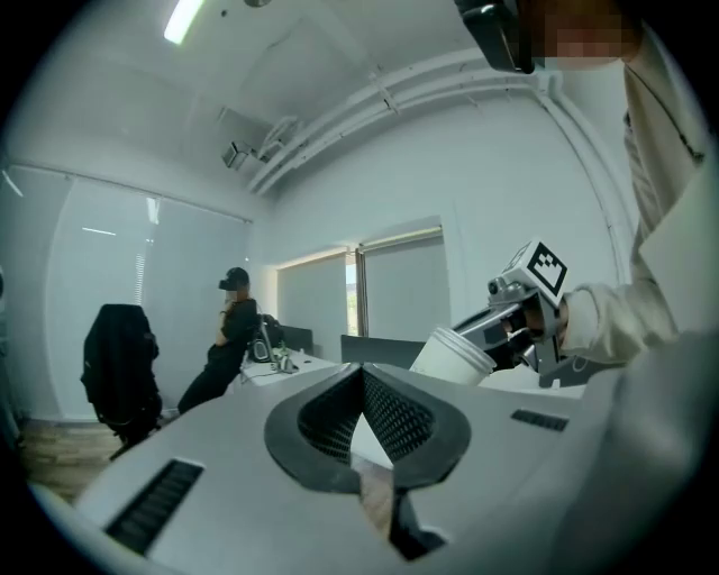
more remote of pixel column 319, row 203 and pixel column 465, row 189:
pixel column 319, row 203
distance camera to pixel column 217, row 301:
1.59 meters
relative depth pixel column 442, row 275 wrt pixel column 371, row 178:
-0.19 meters
